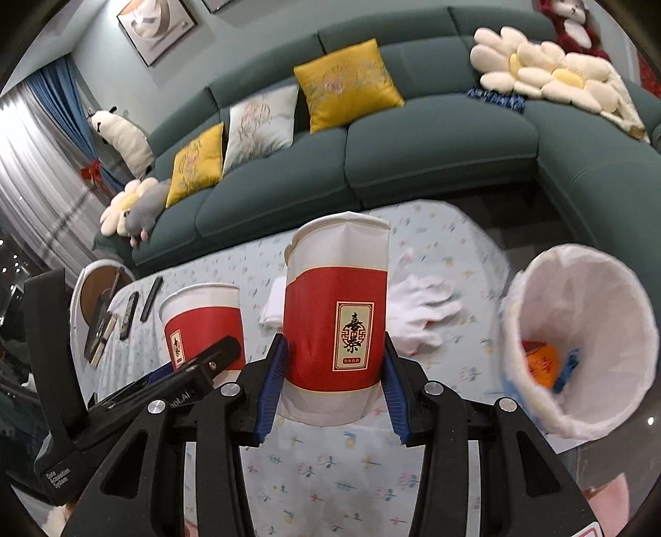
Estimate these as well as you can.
Between the folded tissue at x=272, y=310 and the white glove at x=421, y=310, the distance is 213 millimeters.
Between pixel x=146, y=339 and the orange bag at x=541, y=364, the distance is 870 millimeters.
Between pixel x=219, y=408 and pixel x=450, y=308, the distance is 295 millimeters.
Between pixel x=229, y=362 and pixel x=312, y=279, the distance is 100 millimeters.
Between pixel x=391, y=133 and pixel x=227, y=96, the distance is 1054 millimeters.
